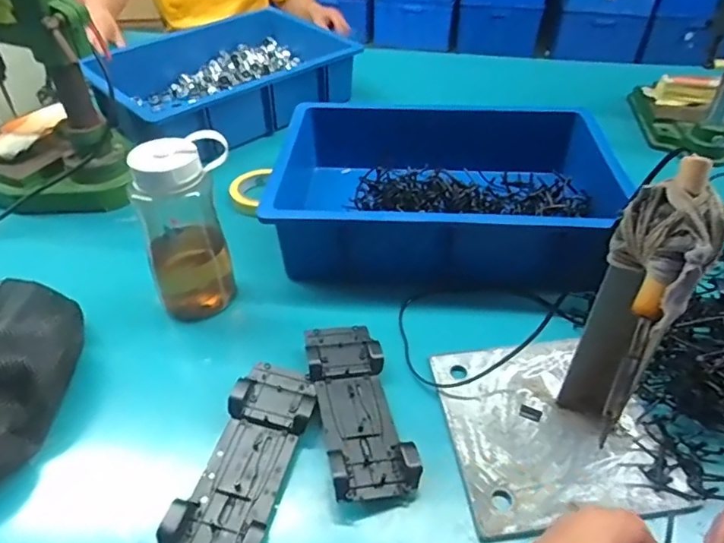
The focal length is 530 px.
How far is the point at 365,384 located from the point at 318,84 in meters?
0.631

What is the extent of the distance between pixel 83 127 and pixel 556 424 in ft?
2.389

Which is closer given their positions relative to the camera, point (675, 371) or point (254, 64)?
point (675, 371)

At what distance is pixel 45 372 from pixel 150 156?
22.9cm

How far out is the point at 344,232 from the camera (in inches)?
24.41

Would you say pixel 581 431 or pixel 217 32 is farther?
pixel 217 32

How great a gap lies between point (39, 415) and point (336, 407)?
10.88 inches

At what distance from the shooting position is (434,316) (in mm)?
646

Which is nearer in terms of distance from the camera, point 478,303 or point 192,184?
point 192,184

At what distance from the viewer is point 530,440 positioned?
0.506 metres

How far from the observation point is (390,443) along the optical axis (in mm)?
495

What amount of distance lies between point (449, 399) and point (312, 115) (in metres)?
0.500

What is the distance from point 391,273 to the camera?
0.644 meters

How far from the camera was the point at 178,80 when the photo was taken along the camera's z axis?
1066mm

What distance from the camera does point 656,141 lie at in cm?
96.2

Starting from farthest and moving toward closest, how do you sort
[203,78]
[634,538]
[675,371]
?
1. [203,78]
2. [675,371]
3. [634,538]

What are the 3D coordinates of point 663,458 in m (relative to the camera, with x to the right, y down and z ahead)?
(0.275, 0.170, 0.484)

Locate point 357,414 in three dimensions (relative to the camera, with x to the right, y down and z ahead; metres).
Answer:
(-0.004, 0.139, 0.517)

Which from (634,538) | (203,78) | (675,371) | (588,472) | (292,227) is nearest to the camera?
(634,538)

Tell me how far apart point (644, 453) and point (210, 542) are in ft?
1.279

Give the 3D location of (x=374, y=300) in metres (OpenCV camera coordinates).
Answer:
(0.015, 0.037, 0.672)

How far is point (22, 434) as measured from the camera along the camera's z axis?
0.487 metres

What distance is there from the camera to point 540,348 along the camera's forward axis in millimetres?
595
